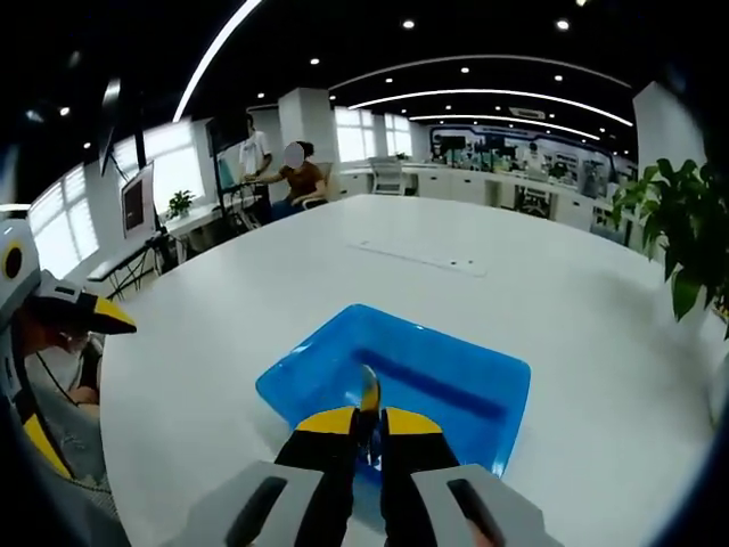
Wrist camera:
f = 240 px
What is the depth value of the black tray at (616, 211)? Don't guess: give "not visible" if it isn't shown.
not visible
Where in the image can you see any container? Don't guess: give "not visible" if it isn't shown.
(456, 383)
